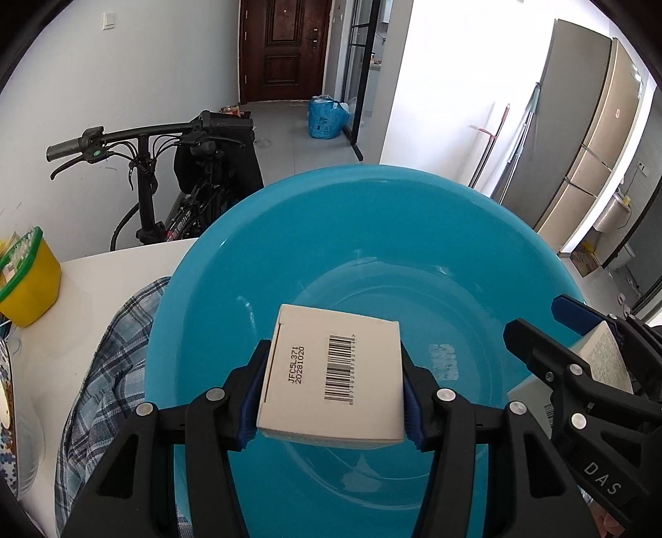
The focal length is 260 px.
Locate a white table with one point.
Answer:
[91,286]

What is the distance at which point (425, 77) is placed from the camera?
0.95m

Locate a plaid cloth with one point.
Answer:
[112, 356]

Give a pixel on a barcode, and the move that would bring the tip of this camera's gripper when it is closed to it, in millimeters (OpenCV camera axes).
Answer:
(335, 375), offset (2, 1, -41)

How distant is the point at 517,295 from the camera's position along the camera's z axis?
20.7 centimetres

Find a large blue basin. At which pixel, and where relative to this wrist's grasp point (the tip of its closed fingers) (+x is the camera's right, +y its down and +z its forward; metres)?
(372, 232), offset (0.041, -0.080, 0.111)

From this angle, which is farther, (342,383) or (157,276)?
(157,276)

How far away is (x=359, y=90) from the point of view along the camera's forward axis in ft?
6.26

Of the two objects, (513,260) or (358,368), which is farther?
(513,260)

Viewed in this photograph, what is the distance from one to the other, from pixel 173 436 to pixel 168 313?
84 mm

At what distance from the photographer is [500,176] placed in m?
1.43

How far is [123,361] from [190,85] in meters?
2.27

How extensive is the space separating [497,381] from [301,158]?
2.30 m

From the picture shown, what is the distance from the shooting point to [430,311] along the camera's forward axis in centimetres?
24.6

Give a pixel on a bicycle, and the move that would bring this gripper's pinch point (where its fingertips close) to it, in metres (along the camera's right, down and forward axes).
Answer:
(186, 174), offset (-0.586, -0.460, 0.723)

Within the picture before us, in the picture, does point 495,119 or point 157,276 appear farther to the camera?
point 495,119

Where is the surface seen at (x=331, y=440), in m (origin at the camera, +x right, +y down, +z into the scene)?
(0.000, 0.055, 0.074)

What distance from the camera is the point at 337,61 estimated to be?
221.2 cm

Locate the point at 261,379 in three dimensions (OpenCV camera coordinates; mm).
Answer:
(-26, 38, 87)

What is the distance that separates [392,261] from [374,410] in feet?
0.63

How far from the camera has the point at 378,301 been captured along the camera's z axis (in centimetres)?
24.6

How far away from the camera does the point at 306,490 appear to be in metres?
0.14
